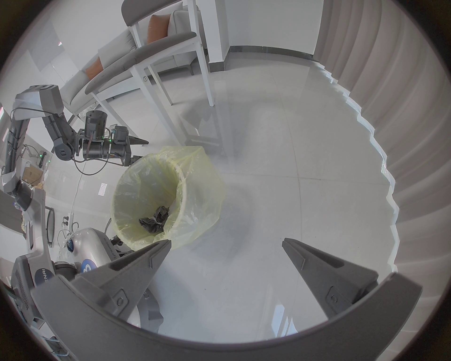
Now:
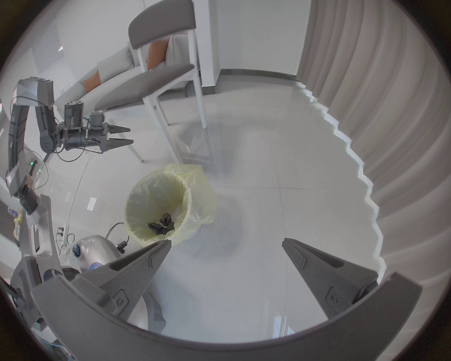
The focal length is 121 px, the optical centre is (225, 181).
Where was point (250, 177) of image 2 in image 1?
[265, 163]
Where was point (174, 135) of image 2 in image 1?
[178, 115]
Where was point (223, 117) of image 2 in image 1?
[233, 94]
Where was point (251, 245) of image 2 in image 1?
[263, 246]
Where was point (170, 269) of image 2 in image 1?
[169, 267]
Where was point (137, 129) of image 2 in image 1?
[138, 112]
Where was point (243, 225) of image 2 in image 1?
[255, 221]
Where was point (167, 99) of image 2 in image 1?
[172, 79]
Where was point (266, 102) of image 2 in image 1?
[283, 79]
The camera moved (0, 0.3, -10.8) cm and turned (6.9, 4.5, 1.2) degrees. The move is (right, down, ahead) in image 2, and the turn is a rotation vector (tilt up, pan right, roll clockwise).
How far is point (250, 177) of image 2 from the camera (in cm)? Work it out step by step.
In image 1: (265, 163)
Lens distortion: small
With the camera's turn undone = (265, 163) rotated by (-6.9, -4.5, -1.2) degrees = (254, 177)
Disparity in x = 254 - 250 = 4 px, too small to triangulate
Depth by eye ~ 65.9 cm
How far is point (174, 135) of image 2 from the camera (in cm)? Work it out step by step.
In image 1: (178, 115)
Lens distortion: too large to triangulate
Depth by eye ~ 85.5 cm
